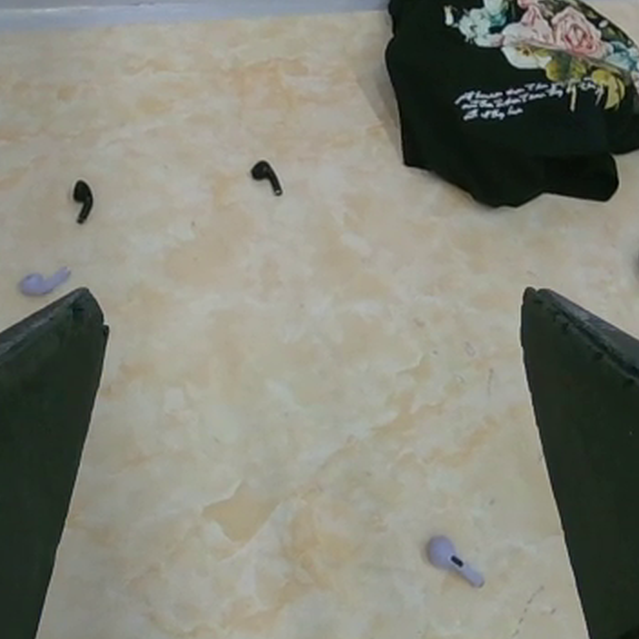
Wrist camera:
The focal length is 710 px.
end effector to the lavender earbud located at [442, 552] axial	29mm
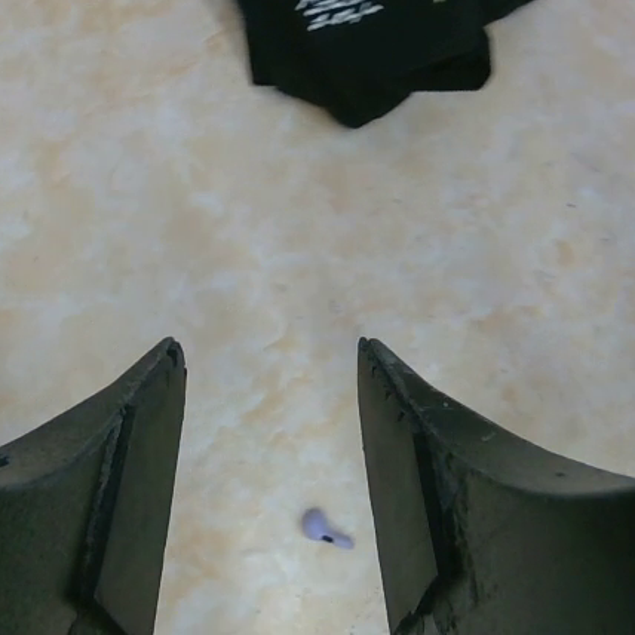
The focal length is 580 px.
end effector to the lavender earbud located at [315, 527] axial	31mm
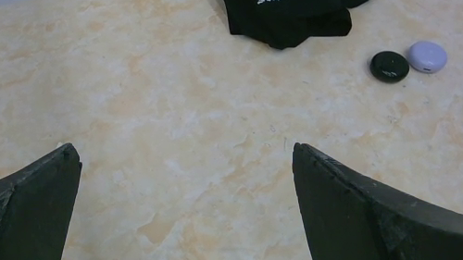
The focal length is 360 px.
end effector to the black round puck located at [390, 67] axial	272mm
